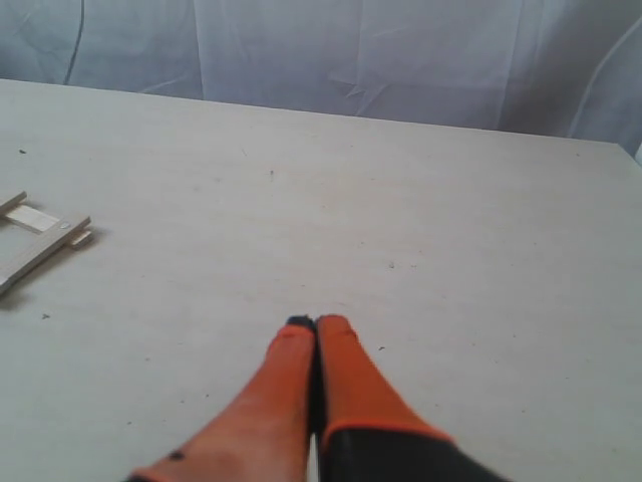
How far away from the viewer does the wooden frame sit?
40.7cm
